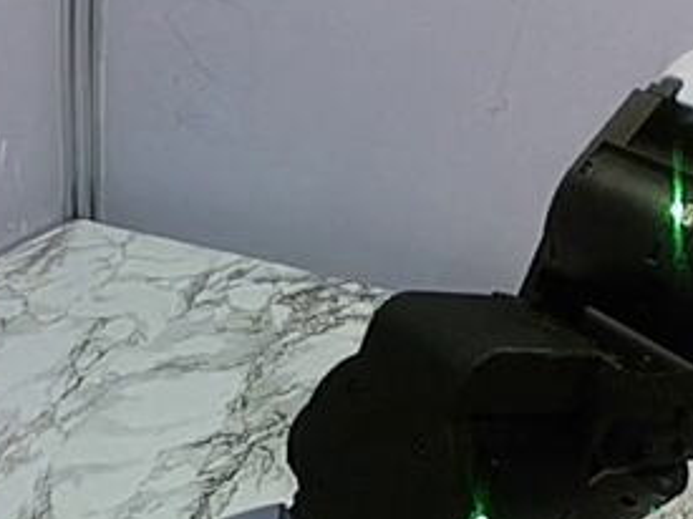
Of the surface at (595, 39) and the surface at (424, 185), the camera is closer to the surface at (595, 39).
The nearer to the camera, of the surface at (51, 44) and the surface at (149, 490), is the surface at (149, 490).
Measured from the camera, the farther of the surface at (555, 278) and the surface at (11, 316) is the surface at (11, 316).
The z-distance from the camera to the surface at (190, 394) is 23.1 in.
